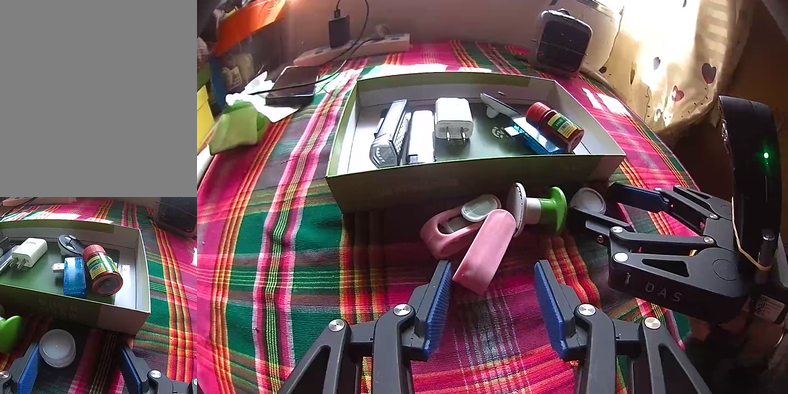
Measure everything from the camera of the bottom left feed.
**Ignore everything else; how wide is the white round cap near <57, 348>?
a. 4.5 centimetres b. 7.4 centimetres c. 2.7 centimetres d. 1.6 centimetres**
c

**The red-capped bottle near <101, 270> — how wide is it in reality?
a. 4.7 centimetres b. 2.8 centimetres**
b

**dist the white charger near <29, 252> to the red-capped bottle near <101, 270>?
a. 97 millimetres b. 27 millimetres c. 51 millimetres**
a

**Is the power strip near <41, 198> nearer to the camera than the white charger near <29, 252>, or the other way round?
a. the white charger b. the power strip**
a

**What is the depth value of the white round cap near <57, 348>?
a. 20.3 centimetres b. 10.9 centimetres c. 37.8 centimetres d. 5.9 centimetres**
b

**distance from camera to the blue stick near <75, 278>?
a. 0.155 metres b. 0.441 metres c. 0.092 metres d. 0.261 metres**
a

